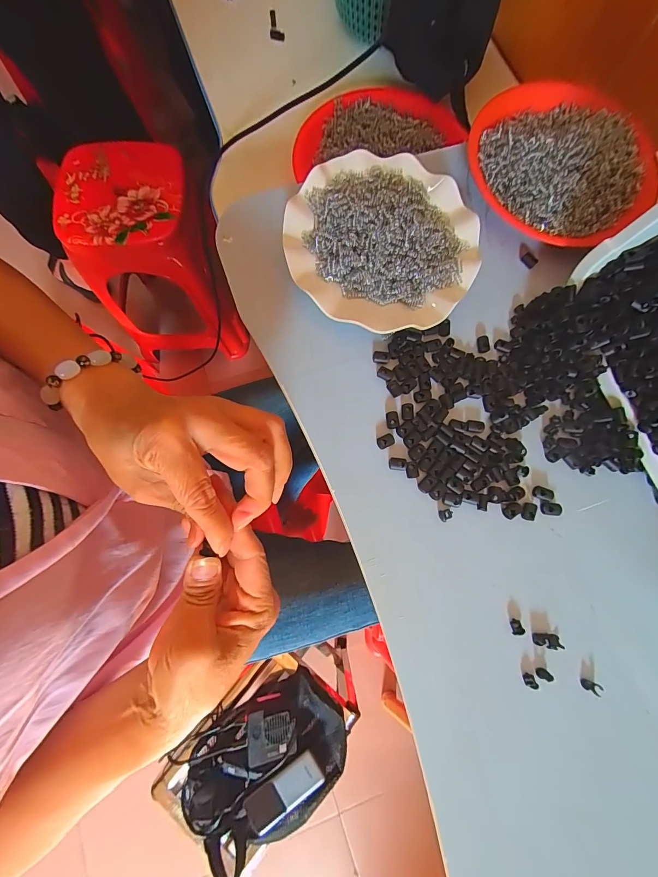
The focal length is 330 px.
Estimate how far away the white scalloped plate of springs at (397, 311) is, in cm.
31.0
